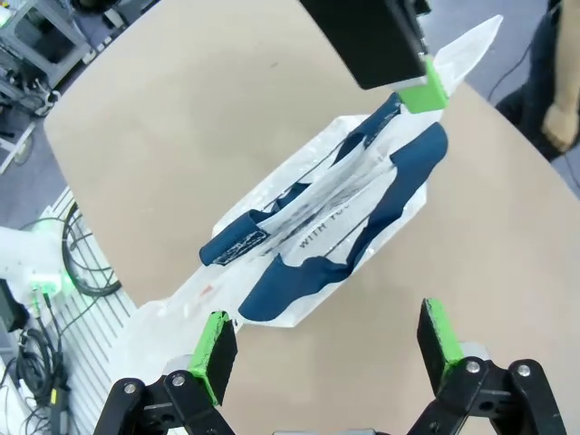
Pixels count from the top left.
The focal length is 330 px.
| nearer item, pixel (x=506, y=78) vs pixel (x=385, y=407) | pixel (x=385, y=407) |
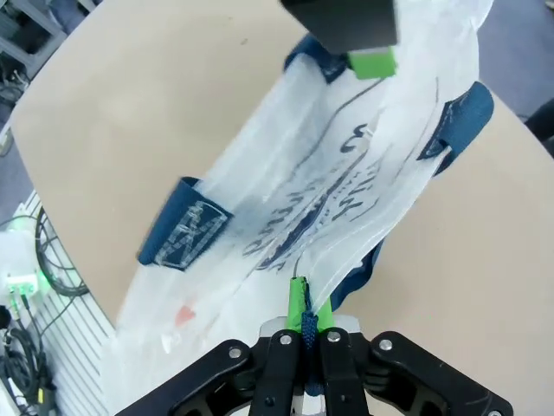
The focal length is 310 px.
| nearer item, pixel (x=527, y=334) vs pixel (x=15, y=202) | pixel (x=527, y=334) |
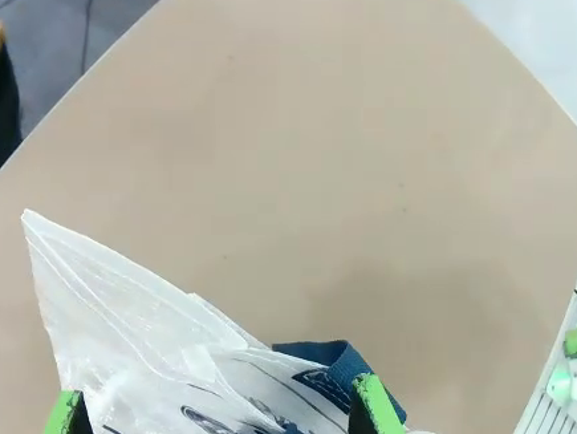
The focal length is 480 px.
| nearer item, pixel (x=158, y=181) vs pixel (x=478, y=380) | pixel (x=158, y=181) |
